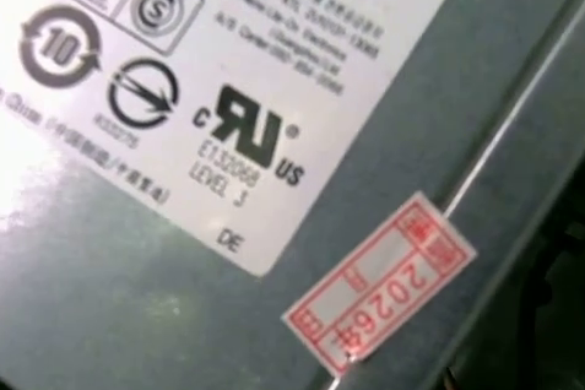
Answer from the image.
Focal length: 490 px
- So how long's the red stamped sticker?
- Around 1.5 cm.
